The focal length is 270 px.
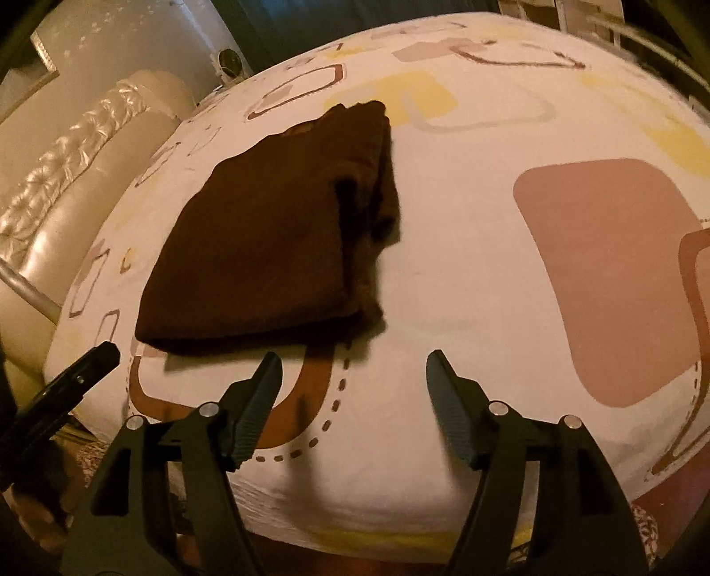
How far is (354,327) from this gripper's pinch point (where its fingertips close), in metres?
0.025

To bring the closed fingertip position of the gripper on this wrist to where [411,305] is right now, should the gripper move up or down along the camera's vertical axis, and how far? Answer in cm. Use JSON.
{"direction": "up", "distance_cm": 2.7}

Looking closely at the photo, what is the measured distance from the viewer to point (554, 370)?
10.0cm

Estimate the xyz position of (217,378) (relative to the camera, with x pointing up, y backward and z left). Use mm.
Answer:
(-62, -164, 96)

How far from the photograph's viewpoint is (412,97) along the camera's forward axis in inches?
11.03

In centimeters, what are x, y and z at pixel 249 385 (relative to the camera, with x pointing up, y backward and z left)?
(-3.5, -8.7, 3.8)

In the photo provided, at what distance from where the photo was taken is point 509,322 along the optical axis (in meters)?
0.120

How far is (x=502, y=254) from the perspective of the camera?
140 mm

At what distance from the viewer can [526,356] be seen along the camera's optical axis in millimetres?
109

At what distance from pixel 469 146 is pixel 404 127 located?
79 millimetres

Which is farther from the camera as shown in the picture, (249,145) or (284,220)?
(249,145)

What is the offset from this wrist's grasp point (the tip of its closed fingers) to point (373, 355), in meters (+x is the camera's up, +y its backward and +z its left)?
(0.002, -0.008, -0.007)

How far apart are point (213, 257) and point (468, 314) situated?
6.32 inches

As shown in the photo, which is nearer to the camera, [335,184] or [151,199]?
[335,184]

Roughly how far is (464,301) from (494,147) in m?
0.147

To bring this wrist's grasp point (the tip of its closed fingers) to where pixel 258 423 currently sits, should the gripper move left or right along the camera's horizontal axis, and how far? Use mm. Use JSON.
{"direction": "left", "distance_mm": 36}

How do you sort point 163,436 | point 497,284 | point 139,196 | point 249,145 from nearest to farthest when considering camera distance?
point 163,436 < point 497,284 < point 249,145 < point 139,196

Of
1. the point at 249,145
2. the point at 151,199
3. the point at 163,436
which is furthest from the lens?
the point at 151,199

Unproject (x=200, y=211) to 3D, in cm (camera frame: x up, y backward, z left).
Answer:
(6.6, -20.2, 13.5)

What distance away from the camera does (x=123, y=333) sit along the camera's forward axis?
0.250 meters

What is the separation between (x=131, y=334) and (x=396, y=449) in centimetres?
31.4

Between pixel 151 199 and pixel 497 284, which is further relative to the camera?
pixel 151 199

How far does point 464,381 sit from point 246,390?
7.6cm

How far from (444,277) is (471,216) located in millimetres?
49

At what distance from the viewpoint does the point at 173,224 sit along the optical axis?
1.103 feet

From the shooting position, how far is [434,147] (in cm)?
20.8

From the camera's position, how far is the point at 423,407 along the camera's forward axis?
0.116m
